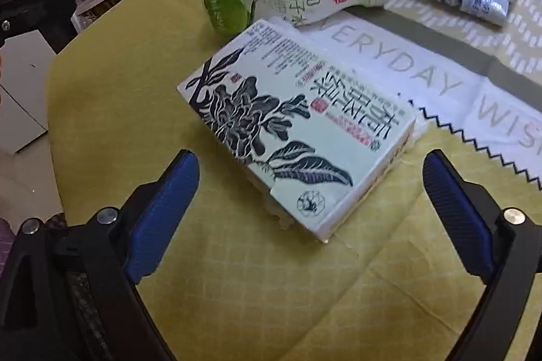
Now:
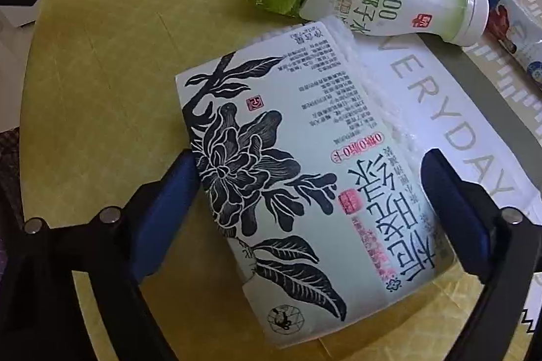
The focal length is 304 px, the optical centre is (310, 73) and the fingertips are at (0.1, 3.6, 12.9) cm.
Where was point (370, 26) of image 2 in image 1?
[305, 15]
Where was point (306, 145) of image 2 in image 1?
[277, 85]
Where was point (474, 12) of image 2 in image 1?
out of view
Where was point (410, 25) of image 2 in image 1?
[333, 3]
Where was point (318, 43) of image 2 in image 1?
[264, 30]
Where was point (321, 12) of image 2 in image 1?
[268, 18]
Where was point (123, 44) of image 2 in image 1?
[127, 93]
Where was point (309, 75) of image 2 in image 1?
[265, 48]
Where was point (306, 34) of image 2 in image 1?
[254, 29]
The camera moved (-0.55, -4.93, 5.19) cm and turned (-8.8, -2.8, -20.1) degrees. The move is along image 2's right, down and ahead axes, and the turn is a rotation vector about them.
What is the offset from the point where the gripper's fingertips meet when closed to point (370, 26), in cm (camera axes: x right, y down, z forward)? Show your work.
In image 1: (305, 15)
Lens distortion: small
Corrected for the turn = (305, 15) rotated by (8.8, 2.8, 20.1) degrees = (349, -30)
Shift in y = -30 - 26 = -56 px
Pixels from centre = -30 - 73 = -103 px
Depth = (focal length · move down - pixels from centre · move ahead) / shift = (304 · (-4.93) - (-103) · 5.19) / (-56) = (-1498.72 - (-534.57)) / (-56) = -964.15 / (-56) = 17.2 cm
Right of the camera = (x - centre x) · depth / focal length = (370 - 310) · 17.2 / 304 = 3.4 cm
Down from the camera = (y - centre y) · depth / focal length = (26 - 73) · 17.2 / 304 = -2.7 cm
From the fingertips = (right, down, depth) - fingertips = (3.4, -2.7, 17.2) - (0.1, 3.6, 12.9) = (3.3, -6.3, 4.3) cm
Between the fingers? no
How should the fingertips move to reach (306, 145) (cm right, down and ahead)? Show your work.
In image 1: (277, 85)
Lens distortion: small
Corrected for the turn = (277, 85) rotated by (8.8, 2.8, 20.1) degrees = (298, 30)
Shift in y = 30 - 145 = -115 px
Pixels from centre = 30 - 73 = -43 px
Depth = (focal length · move down - pixels from centre · move ahead) / shift = (304 · (-4.93) - (-43) · 5.19) / (-115) = (-1498.72 - (-223.17)) / (-115) = -1275.55 / (-115) = 11.1 cm
Right of the camera = (x - centre x) · depth / focal length = (306 - 310) · 11.1 / 304 = -0.1 cm
Down from the camera = (y - centre y) · depth / focal length = (145 - 73) · 11.1 / 304 = 2.6 cm
From the fingertips = (right, down, depth) - fingertips = (-0.1, 2.6, 11.1) - (0.1, 3.6, 12.9) = (-0.2, -1.0, -1.8) cm
Between the fingers? maybe
